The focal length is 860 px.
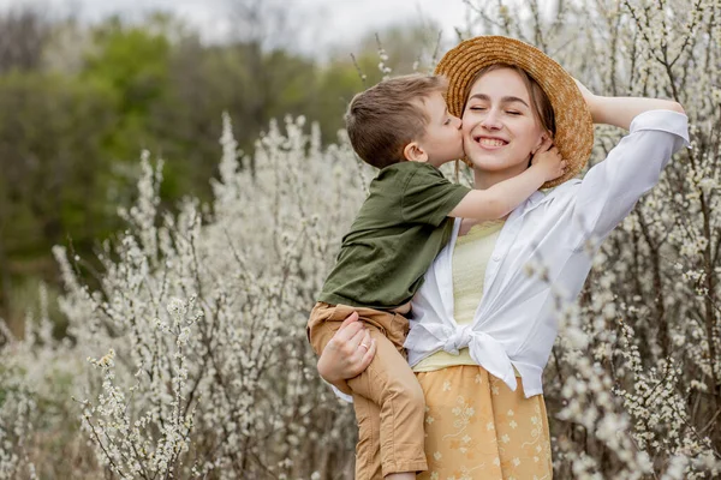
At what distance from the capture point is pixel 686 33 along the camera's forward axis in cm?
291

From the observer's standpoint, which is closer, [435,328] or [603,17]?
[435,328]

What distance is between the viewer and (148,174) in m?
4.62

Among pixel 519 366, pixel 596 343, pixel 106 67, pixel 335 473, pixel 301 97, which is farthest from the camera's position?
pixel 106 67

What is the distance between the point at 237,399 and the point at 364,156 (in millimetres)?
1766

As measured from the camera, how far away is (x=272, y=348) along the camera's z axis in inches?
151

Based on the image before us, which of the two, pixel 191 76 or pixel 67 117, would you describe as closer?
pixel 67 117

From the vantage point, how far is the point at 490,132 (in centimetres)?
228

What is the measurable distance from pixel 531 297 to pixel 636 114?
55 centimetres

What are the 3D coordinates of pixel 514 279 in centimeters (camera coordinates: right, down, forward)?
(37, 9, 210)

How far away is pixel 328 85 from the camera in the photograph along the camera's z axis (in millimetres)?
22328

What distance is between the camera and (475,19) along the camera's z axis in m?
4.49

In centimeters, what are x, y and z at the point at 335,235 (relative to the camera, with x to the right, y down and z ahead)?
(-14, -2, 493)

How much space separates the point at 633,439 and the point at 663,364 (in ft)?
1.07

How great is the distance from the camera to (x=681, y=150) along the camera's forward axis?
3.50 meters

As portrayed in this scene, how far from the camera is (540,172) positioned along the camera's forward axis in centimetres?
222

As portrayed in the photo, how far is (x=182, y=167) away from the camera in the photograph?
19953 mm

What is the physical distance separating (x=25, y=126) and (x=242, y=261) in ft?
47.2

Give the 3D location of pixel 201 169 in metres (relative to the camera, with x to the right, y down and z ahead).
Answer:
(-3.69, -1.63, 20.02)

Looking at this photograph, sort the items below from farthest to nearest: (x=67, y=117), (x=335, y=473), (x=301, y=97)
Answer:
1. (x=301, y=97)
2. (x=67, y=117)
3. (x=335, y=473)

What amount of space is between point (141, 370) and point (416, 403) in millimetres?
1222

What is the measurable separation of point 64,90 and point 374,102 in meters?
16.9

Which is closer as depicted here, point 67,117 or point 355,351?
point 355,351
